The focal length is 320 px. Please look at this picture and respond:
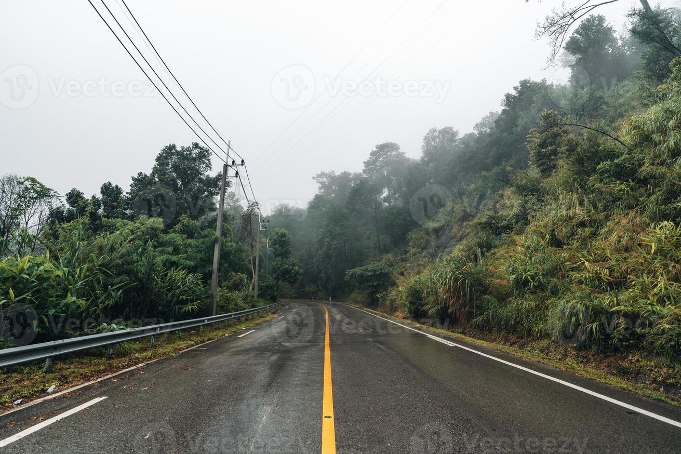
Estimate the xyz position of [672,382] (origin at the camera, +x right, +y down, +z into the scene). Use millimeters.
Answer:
(5192, 2432, 5274)

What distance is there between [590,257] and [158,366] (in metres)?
10.6

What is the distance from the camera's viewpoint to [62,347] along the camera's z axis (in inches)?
237

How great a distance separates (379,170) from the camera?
6650 cm

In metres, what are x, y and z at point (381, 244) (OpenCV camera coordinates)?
(5.98, 2.66, 48.50)

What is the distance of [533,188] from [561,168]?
7.27ft

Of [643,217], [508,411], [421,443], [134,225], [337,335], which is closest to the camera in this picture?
[421,443]

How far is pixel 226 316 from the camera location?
572 inches

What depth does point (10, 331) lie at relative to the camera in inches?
239

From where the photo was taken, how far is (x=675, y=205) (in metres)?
7.86

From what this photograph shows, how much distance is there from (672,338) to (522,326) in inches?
156

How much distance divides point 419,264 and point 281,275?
22755 millimetres

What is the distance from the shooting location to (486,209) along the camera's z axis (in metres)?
20.6

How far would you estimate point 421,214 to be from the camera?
141 feet

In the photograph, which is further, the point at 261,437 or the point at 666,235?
the point at 666,235

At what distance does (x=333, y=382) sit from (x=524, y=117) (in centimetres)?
3591

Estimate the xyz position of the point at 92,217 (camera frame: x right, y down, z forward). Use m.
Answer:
(-18.83, -0.74, 23.70)

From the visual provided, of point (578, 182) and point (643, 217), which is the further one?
point (578, 182)

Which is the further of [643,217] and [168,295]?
[168,295]

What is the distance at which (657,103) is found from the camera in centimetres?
1056

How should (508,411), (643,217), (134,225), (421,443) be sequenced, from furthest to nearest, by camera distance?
(134,225) → (643,217) → (508,411) → (421,443)

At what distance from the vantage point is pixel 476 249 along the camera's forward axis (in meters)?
14.9

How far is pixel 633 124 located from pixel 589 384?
955 centimetres
